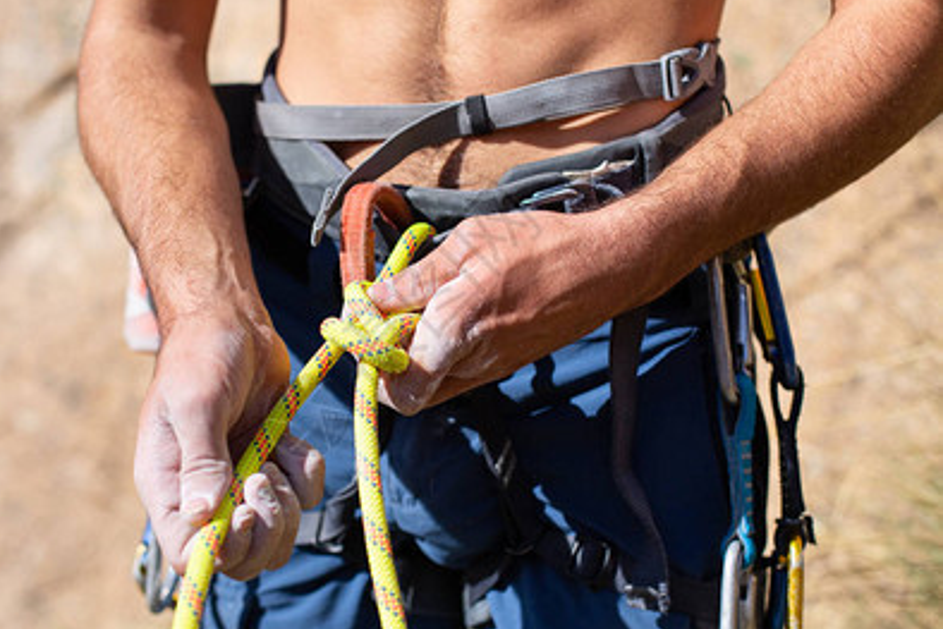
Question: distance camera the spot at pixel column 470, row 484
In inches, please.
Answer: 45.0

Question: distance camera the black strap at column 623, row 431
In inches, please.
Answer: 42.8

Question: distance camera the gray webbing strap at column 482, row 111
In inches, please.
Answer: 42.9

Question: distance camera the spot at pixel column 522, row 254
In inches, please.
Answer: 38.1

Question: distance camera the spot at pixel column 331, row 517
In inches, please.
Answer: 46.2

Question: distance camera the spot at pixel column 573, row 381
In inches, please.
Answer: 43.8

